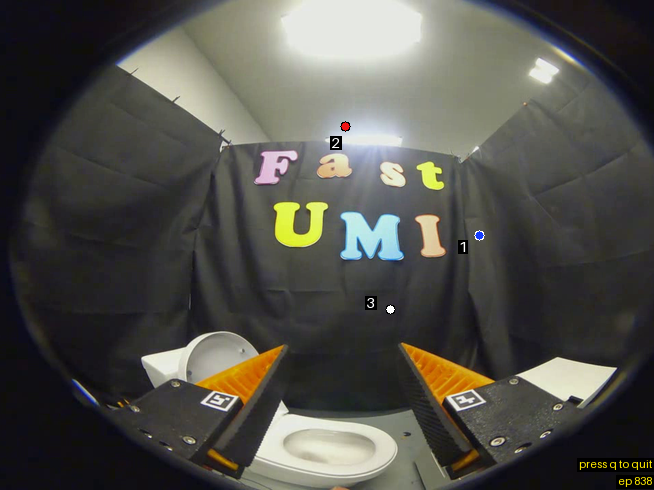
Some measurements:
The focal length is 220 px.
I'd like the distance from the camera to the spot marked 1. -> 1.03 metres
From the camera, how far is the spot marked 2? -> 2.68 metres
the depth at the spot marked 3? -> 1.08 metres
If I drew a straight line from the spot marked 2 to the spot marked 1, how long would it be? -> 2.54 metres
